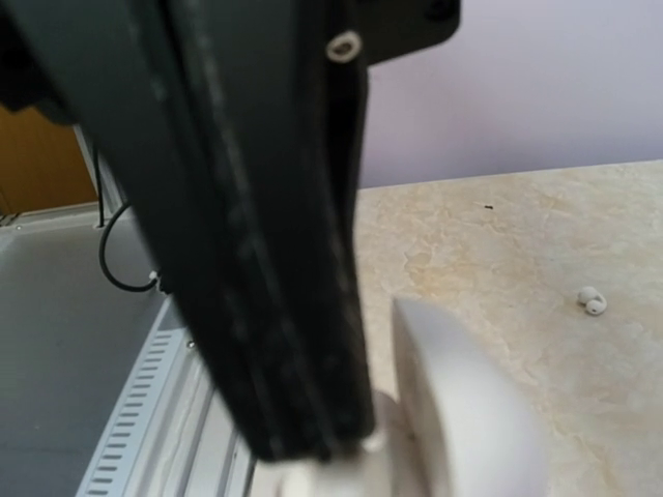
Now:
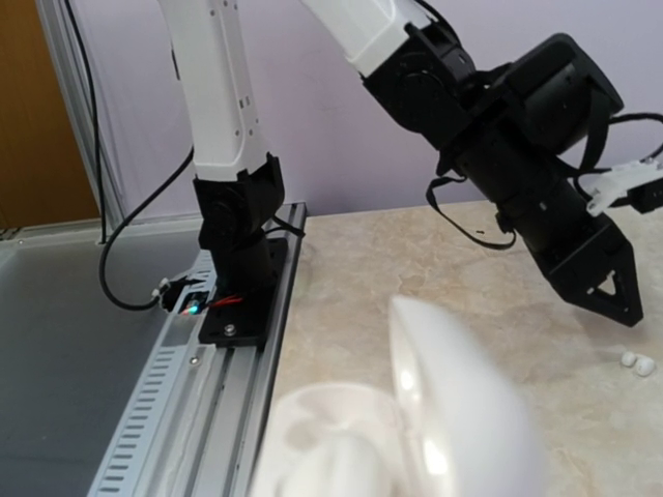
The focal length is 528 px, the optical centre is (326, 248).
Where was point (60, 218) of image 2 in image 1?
[63, 205]
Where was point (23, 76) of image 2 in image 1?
hidden
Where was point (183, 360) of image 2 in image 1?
[180, 344]
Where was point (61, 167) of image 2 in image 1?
[62, 152]
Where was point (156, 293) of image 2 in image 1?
[154, 276]
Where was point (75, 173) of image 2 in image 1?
[76, 158]
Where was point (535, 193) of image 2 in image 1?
moved
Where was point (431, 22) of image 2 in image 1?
moved
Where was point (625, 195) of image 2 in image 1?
moved
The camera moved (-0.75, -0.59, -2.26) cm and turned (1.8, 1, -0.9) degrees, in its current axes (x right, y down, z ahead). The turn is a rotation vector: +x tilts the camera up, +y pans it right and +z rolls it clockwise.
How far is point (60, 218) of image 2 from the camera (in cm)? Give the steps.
Match in image 1: (63, 205)
Lens distortion: too large to triangulate
Depth ≈ 145.3 cm
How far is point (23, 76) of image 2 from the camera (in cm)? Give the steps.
Match in image 1: hidden, so can't triangulate
Depth ≈ 124.6 cm
